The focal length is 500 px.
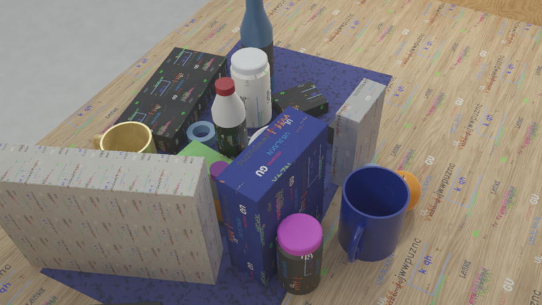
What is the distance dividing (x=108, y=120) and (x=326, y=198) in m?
0.447

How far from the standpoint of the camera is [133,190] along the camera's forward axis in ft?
1.870

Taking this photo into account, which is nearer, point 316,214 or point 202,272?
point 202,272

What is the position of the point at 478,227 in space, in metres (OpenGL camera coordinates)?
(0.319, -0.116, -0.766)

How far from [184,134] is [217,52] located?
0.268 metres

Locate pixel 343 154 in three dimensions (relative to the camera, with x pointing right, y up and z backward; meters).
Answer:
(0.112, -0.002, -0.768)

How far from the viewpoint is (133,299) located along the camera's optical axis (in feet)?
2.317

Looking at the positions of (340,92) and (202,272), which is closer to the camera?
(202,272)

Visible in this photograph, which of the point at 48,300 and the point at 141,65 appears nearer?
the point at 48,300

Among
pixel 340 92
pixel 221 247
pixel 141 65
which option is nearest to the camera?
pixel 221 247

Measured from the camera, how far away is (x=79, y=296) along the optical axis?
0.712 metres

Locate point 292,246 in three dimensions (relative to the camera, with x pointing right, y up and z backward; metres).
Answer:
(0.026, -0.116, -0.616)

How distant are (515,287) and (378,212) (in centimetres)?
21.4

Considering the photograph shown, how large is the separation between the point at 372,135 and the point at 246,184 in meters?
0.304

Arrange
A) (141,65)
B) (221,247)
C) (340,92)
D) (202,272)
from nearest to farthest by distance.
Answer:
1. (202,272)
2. (221,247)
3. (340,92)
4. (141,65)

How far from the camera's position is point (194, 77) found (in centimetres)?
96.8

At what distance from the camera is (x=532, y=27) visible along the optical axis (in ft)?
3.643

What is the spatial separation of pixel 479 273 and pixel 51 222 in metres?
0.592

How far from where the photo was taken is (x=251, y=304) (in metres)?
0.694

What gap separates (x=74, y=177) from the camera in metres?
0.586

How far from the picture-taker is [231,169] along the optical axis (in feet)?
1.953

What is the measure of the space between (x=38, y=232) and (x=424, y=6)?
963 millimetres

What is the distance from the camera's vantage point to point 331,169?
81.0 centimetres
